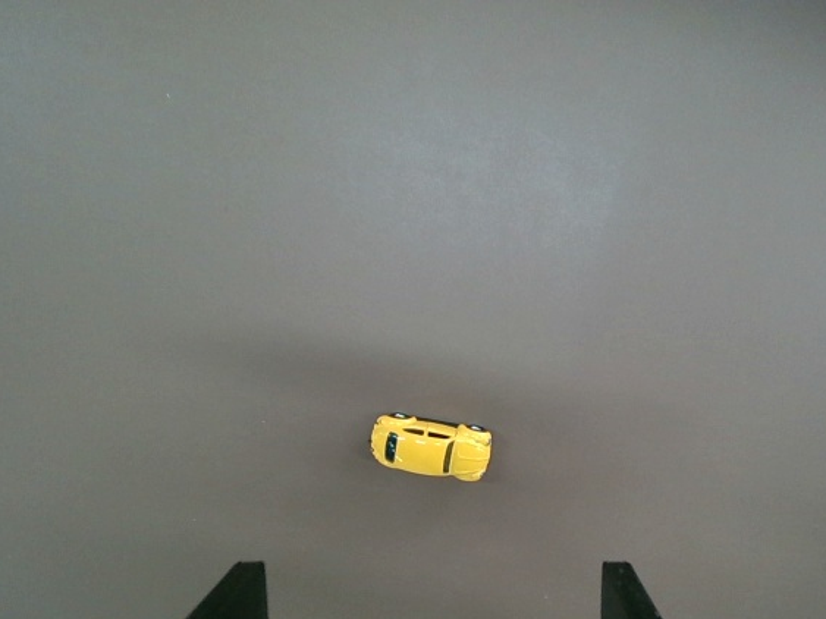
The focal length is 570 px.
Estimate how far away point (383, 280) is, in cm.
49.2
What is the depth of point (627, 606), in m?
0.125
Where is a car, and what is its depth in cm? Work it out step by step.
Location: (432, 446)
Edges: (370, 437), (490, 457)
Size in pixels = √((490 − 370)² + (457 − 437)²) = 122 px
True size ≈ 10.6 cm
Depth = focal length × true size ÷ size in pixels = 570 × 10.6 ÷ 122 = 49.5 cm
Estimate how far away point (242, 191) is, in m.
0.477
